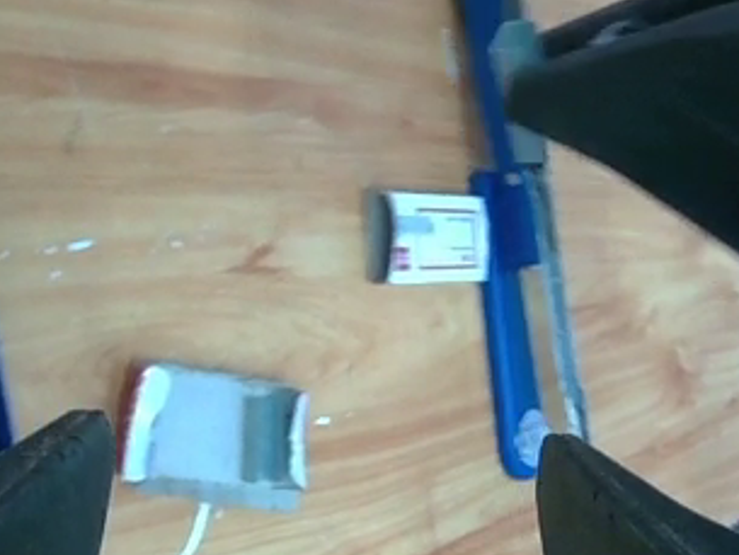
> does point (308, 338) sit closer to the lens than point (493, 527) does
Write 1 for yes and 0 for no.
1
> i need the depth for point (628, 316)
57.1 centimeters
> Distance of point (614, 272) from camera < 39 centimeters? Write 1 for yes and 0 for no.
0
